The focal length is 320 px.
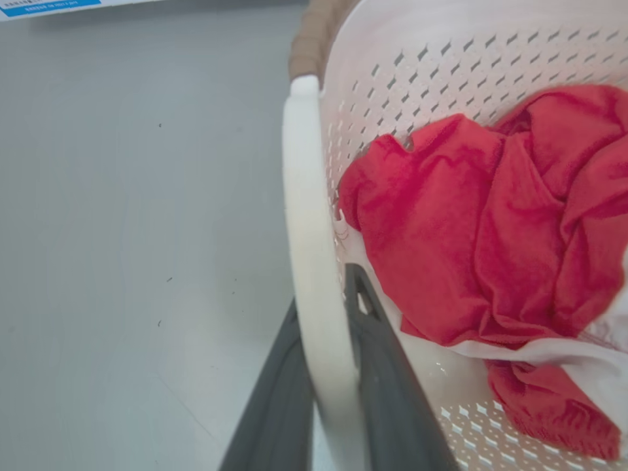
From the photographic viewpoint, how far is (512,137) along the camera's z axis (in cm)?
19.2

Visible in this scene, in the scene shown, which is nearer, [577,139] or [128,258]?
[577,139]

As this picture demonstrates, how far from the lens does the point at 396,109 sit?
0.19 m

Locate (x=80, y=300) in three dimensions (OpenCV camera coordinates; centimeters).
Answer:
(-16.1, 4.5, 23.2)

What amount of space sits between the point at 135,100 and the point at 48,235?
4.55 inches

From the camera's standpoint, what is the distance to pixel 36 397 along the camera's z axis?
0.742ft

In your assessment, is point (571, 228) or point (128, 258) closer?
point (571, 228)

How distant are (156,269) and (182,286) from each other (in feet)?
0.07

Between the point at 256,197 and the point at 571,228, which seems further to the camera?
the point at 256,197

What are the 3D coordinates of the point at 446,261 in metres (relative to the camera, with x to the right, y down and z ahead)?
(0.084, 0.017, 0.201)

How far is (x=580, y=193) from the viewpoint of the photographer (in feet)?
0.54

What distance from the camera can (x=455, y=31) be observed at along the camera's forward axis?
14.6cm

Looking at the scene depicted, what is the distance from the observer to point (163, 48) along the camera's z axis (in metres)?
0.25

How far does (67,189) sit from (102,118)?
0.06m

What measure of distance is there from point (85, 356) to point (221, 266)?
0.355 feet

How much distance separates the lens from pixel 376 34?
0.430 ft

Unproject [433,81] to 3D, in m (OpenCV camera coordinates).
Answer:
(0.067, -0.088, 0.175)

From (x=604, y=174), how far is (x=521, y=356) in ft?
0.35

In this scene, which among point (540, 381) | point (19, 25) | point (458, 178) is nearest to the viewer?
point (540, 381)

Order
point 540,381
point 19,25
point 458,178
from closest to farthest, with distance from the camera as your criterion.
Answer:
point 540,381 → point 458,178 → point 19,25

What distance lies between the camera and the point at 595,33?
0.504 feet

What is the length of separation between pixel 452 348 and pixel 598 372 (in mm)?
86

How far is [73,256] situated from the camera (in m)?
0.23
